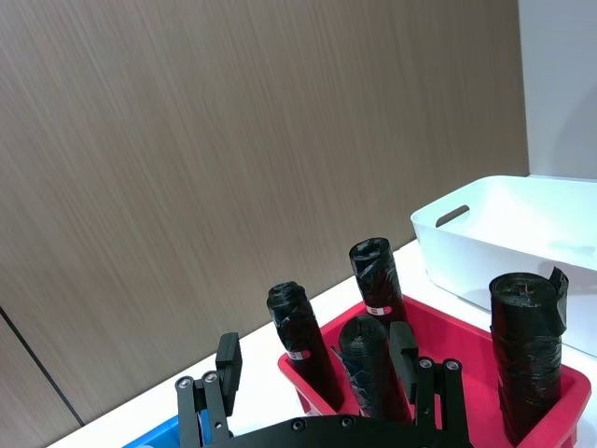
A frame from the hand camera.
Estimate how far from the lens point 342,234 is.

65.4cm

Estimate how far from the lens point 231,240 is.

56.3cm

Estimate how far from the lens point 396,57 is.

63.5cm

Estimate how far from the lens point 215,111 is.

52.0cm

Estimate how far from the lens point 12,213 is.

43.3cm

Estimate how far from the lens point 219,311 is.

57.4cm

